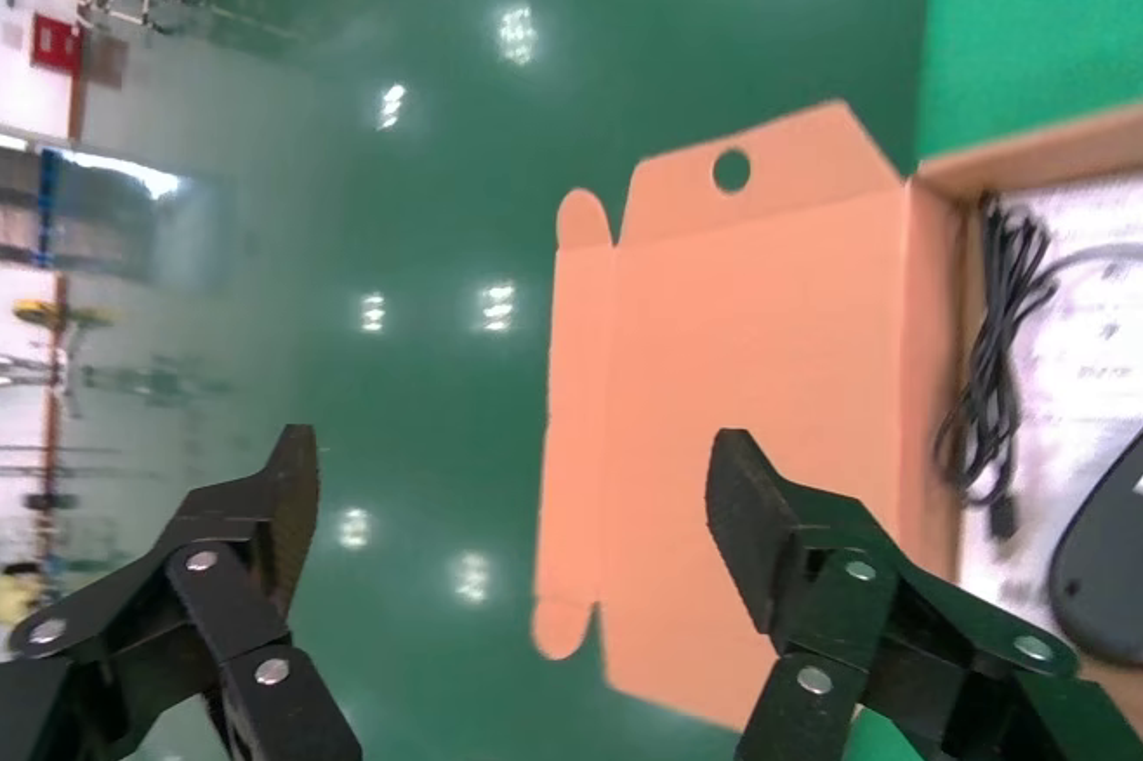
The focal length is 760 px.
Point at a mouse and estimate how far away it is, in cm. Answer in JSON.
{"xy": [1121, 567], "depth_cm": 29.2}
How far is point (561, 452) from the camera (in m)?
0.552
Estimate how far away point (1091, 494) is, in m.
0.301
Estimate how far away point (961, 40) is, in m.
0.353
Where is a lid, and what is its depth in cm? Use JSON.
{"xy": [758, 395], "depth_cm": 41.2}
